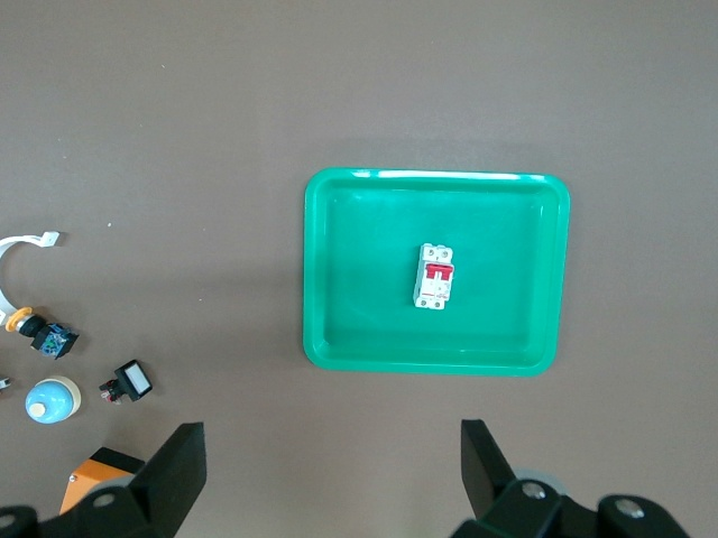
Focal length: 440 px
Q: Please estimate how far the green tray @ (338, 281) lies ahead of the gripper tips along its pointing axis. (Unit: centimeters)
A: 42.8 centimeters
